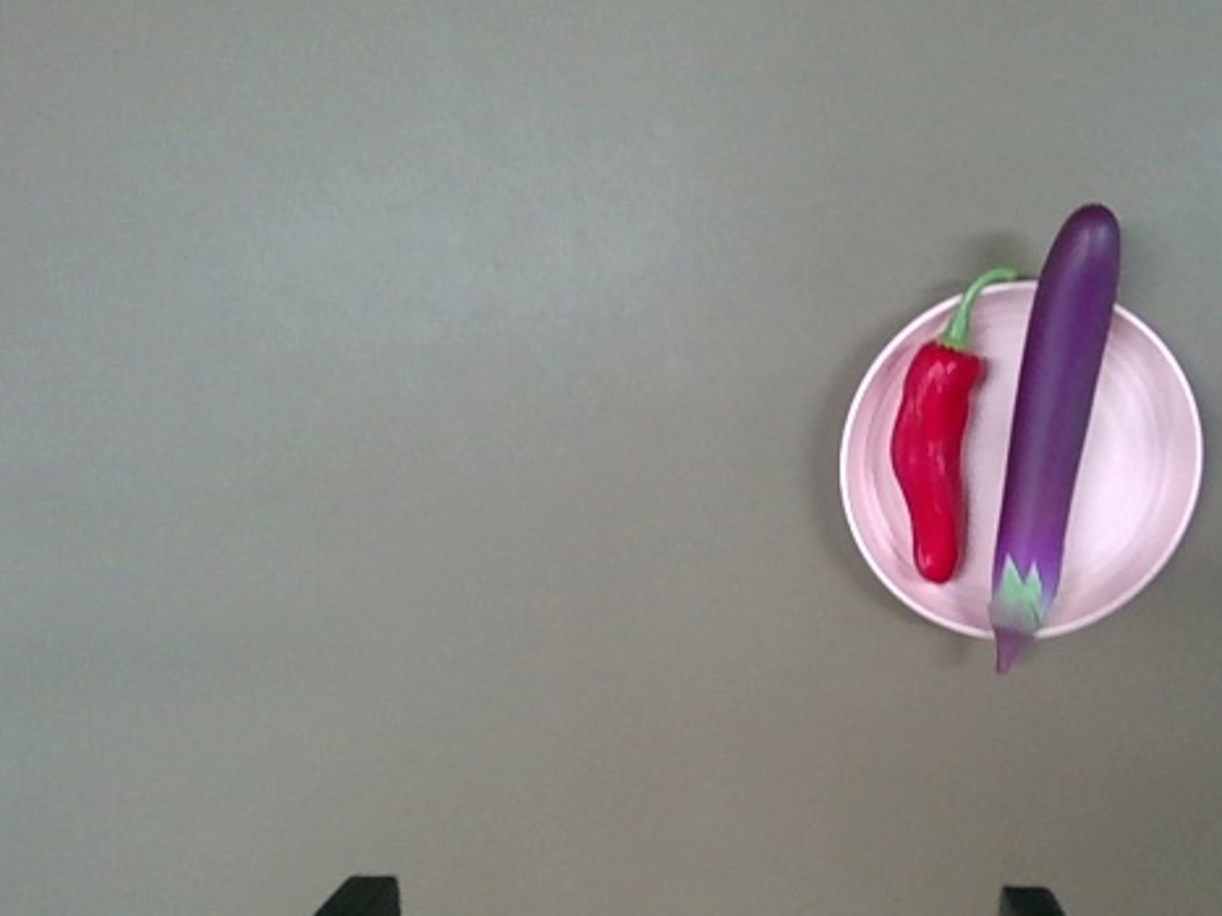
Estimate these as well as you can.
If this image were split down the middle into two tiles, which tile would hold the red chili pepper located at (927,435), right or left?
Answer: right
To centre the red chili pepper located at (927,435) by trimming the frame, which side should I trim, right or left?
Answer: left
Measuring distance in pixels from the image's bottom edge, which of the red chili pepper located at (927,435) or the purple eggplant located at (1079,276) is closer?
Answer: the red chili pepper
Suppose you tipped the photo onto its side so its top edge faced right. Which of the red chili pepper located at (927,435) or the purple eggplant located at (1079,276) would sit nearer the right edge?
Answer: the purple eggplant
